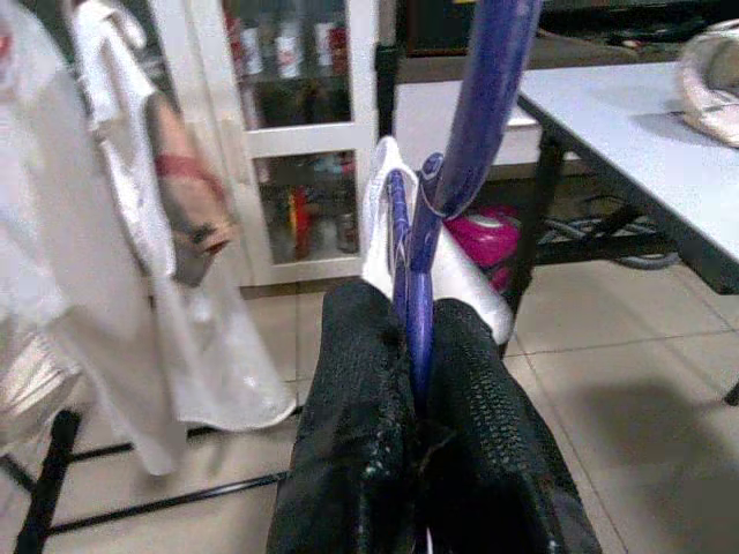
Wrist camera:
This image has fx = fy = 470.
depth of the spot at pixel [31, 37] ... 51 centimetres
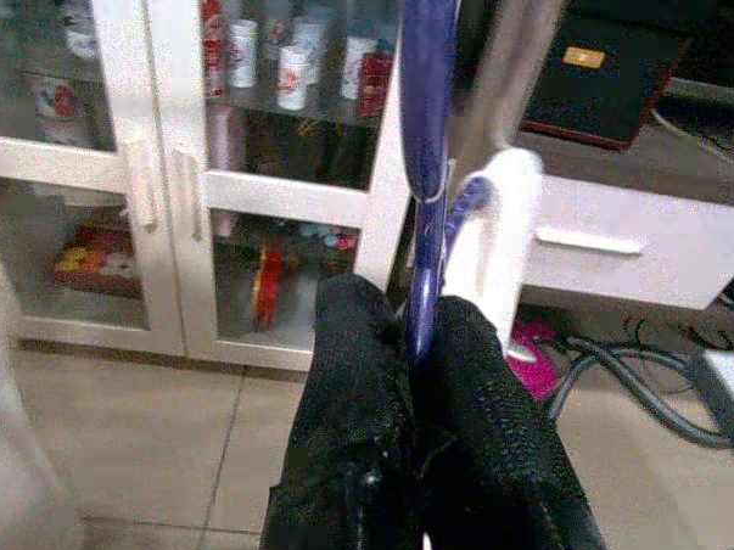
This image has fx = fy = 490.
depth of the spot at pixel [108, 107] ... 64 centimetres
